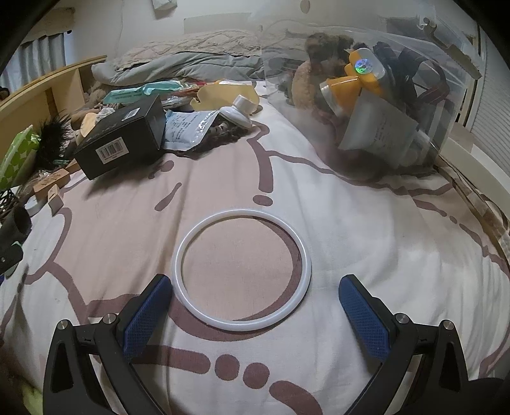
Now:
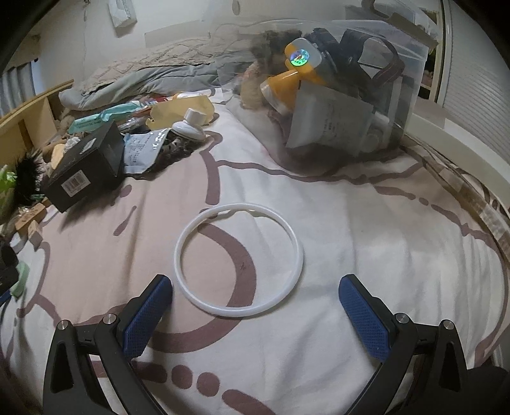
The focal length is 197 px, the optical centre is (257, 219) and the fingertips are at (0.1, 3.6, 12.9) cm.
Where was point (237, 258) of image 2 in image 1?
[293, 248]
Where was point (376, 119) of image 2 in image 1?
[418, 136]
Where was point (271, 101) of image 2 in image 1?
[329, 102]
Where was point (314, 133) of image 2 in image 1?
[366, 140]
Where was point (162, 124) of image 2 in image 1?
[207, 106]
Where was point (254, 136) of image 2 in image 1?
[301, 133]
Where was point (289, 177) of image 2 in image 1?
[338, 178]
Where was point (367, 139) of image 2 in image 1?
[408, 154]
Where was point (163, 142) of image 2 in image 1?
[211, 123]
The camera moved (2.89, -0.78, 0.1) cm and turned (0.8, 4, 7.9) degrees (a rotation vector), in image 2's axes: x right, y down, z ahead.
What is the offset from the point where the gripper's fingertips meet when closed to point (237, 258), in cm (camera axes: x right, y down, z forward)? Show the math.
Same point in image 1: (293, 248)
Lens distortion: small
With the camera's turn undone = (293, 248) rotated by (-0.8, -4, -7.9) degrees = (283, 246)
Parallax in x = 283 - 237 = 46 px
Pixels from centre = 283 - 257 = 26 px
Depth = (focal length * move right - pixels from centre * move ahead) / parallax = (197 * 2.89 - 26 * 0.1) / 46 = (569.33 - 2.6) / 46 = 566.73 / 46 = 12.3 cm
Right of the camera = (x - centre x) * depth / focal length = (237 - 257) * 12.3 / 197 = -1.2 cm
Down from the camera = (y - centre y) * depth / focal length = (258 - 219) * 12.3 / 197 = 2.4 cm
Offset = (right, down, depth) - fingertips = (-1.2, 2.4, 12.3) - (0.1, 3.6, 12.9) = (-1.3, -1.2, -0.6) cm
Between the fingers? maybe
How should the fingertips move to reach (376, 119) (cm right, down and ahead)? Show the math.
Same point in image 1: (418, 136)
Lens distortion: too large to triangulate
Depth by eye ~ 17.1 cm
Right of the camera ~ 13.5 cm
Down from the camera ~ -11.3 cm
Offset = (right, down, depth) - fingertips = (13.5, -11.3, 17.1) - (0.1, 3.6, 12.9) = (13.4, -14.9, 4.2) cm
Between the fingers? no
